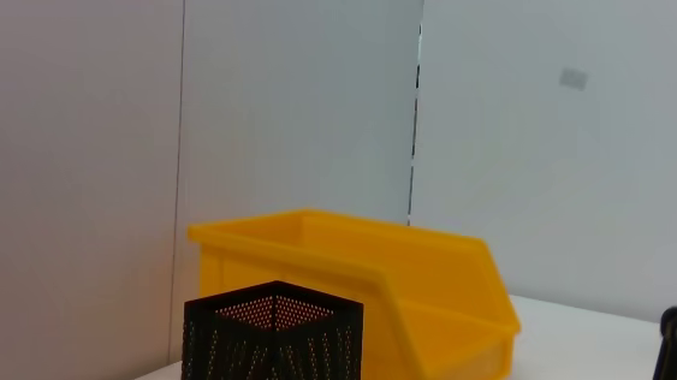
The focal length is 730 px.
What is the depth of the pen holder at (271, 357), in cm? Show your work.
True size ≈ 9.6 cm
Edges: (183, 352), (361, 358)
Apparent size = √((361 − 183)² + (358 − 352)²) = 178 px
Distance from the camera = focal length × true size ÷ apparent size = 730 × 9.6 ÷ 178 = 39.4 cm
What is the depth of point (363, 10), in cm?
82.9
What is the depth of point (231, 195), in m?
0.662
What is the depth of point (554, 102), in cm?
86.8
